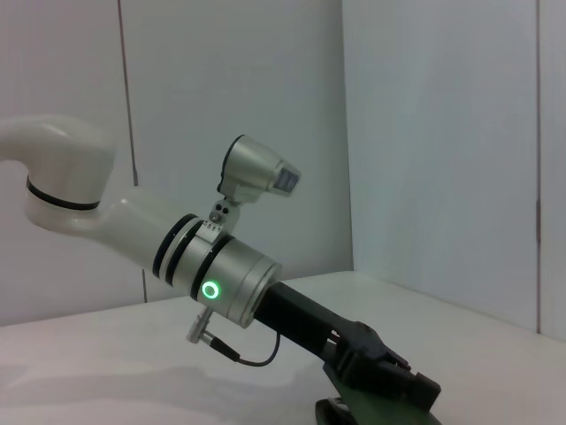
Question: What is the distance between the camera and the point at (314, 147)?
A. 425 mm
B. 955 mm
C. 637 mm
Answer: B

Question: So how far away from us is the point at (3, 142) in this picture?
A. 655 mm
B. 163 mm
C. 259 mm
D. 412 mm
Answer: D

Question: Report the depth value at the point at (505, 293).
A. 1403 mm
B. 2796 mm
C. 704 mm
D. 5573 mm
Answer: C

